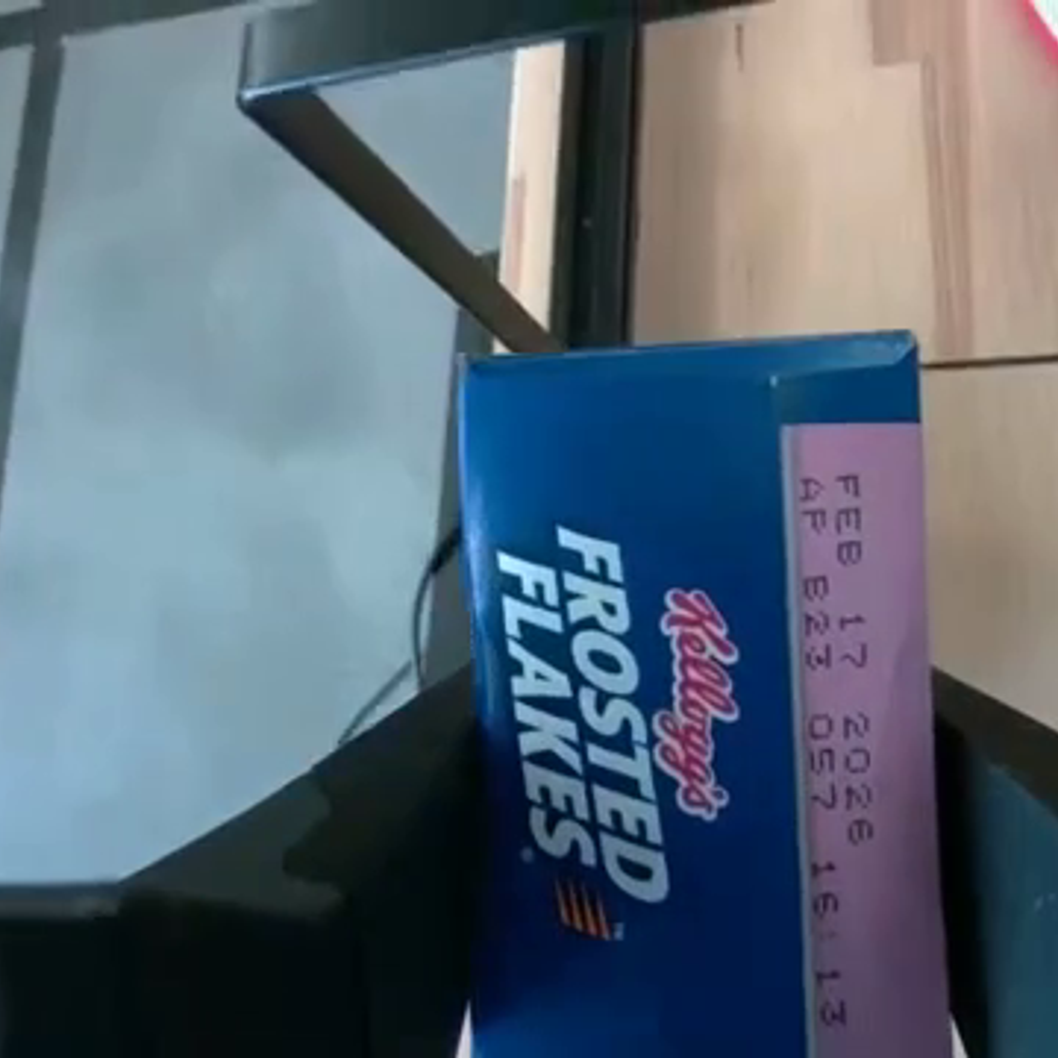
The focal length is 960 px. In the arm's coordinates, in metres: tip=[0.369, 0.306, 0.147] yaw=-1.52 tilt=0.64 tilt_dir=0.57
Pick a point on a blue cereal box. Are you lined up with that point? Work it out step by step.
Blue cereal box: pixel (683, 692)
Where the gripper would land if it went straight down: (706, 705)
Error right in the image ~ 0.007 m (measured parallel to the ground, though from here the point appears left of the landing spot)
Error up in the image ~ 0.001 m
Image right, in the arm's axes = (cos(yaw), sin(yaw)) = (cos(-1.52), sin(-1.52)) = (0.051, -0.999)
Image up, in the arm's axes = (-sin(yaw), cos(yaw)) = (0.999, 0.051)
Move = error right * image right + error up * image up = 0.007 * (0.051, -0.999) + 0.001 * (0.999, 0.051) = (0.001, -0.007) m
Goal = tip + move = (0.369, 0.306) + (0.001, -0.007) = (0.370, 0.299) m
Distance to move = sqrt(0.001**2 + (-0.007)**2) = 0.007 m
Lined up (within 0.02 m)? 0.007 < 0.02, so yes
